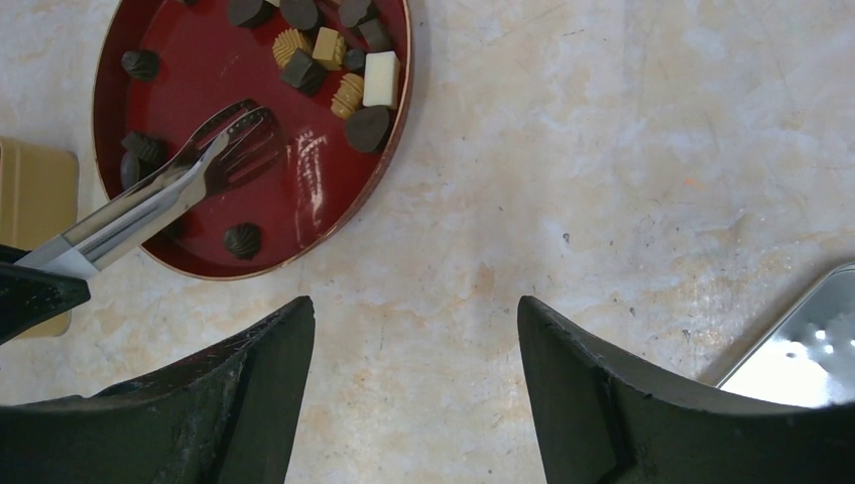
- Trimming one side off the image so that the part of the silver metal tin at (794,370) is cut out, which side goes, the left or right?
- Right.
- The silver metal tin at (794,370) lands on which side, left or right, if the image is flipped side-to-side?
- Left.
